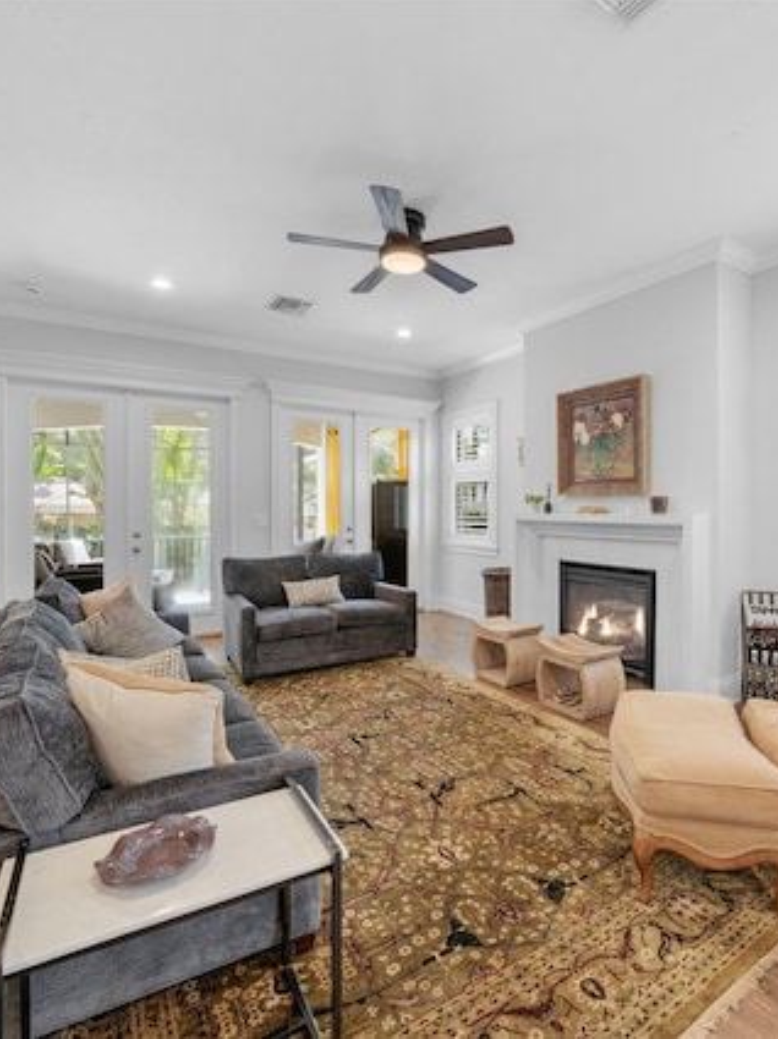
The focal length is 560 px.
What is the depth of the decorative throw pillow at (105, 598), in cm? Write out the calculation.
Opposite edges: (80, 607), (132, 587)
Actual size ~ 31.0 cm
Size in the image = sqrt((132 - 80)**2 + (607 - 587)**2) = 56 px
Depth = focal length * actual size / size in the image = 560 * 31.0 / 56 = 310.0 cm
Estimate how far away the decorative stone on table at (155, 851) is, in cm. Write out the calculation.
Opposite edges: (96, 876), (216, 828)
Actual size ~ 27.3 cm
Size in the image = sqrt((216 - 96)**2 + (876 - 828)**2) = 129 px
Depth = focal length * actual size / size in the image = 560 * 27.3 / 129 = 118.5 cm
